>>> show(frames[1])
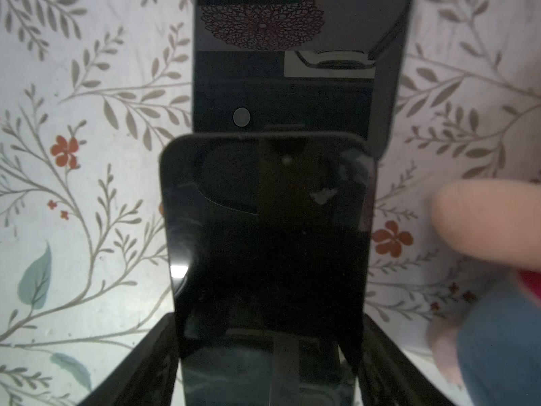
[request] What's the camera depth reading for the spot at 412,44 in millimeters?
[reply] Around 79 mm.
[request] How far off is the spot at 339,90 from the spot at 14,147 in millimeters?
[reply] Around 134 mm.
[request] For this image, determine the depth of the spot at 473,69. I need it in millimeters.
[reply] Around 80 mm.
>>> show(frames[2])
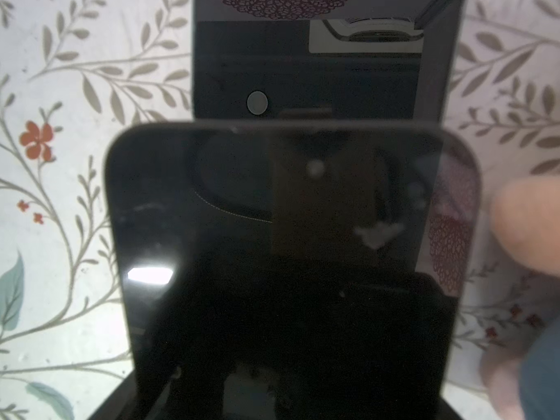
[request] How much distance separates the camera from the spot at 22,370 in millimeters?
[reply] Around 112 mm.
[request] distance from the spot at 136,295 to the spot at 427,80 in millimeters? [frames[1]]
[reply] Around 144 mm.
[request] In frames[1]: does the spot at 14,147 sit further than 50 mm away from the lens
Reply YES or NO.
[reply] YES.
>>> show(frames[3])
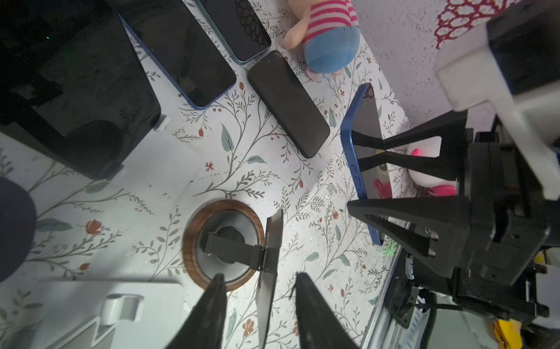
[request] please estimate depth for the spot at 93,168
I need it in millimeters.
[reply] Around 132 mm.
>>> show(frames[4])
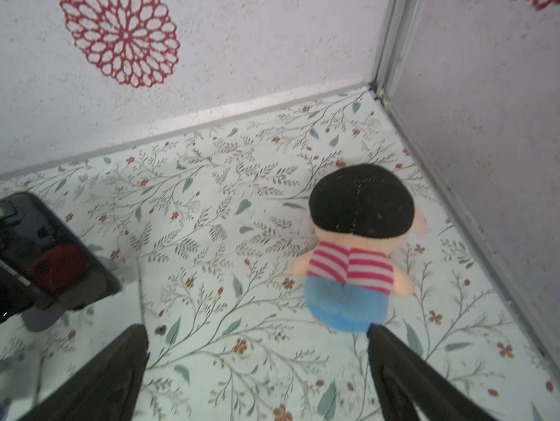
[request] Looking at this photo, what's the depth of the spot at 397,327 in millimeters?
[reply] Around 281 mm.
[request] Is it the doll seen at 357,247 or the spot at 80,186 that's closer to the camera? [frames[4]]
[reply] The doll seen at 357,247.
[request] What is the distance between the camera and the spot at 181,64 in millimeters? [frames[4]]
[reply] Around 416 mm.
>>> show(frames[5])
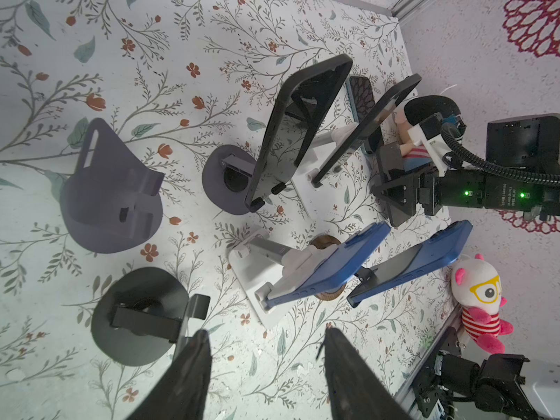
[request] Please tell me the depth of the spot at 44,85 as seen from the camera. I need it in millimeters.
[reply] Around 205 mm.
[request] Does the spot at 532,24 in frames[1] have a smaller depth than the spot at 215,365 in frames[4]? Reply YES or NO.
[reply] YES.
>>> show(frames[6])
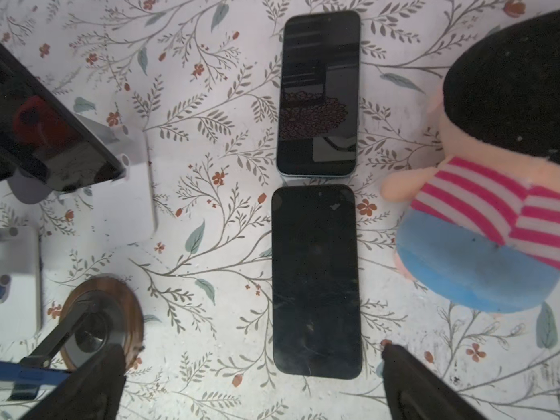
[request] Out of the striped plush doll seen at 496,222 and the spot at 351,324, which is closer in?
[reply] The striped plush doll seen at 496,222.
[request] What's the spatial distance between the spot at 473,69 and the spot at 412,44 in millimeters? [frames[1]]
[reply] Around 23 mm.
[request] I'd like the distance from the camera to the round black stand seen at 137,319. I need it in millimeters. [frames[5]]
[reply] Around 204 mm.
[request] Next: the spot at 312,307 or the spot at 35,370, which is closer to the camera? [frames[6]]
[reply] The spot at 35,370.
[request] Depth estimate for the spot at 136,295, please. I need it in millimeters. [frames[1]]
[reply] Around 103 mm.
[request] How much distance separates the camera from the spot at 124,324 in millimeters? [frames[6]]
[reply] Around 242 mm.
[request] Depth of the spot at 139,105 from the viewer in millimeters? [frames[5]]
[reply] Around 250 mm.
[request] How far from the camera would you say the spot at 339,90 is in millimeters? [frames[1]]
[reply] Around 76 mm.
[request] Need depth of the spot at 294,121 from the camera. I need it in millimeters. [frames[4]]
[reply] Around 456 mm.
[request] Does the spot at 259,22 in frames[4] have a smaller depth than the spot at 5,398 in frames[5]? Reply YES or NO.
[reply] NO.
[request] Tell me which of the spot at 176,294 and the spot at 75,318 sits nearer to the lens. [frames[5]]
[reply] The spot at 75,318.
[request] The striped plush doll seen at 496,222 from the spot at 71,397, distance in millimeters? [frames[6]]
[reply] Around 199 mm.
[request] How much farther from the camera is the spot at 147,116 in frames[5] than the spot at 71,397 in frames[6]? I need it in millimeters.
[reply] 189 mm.
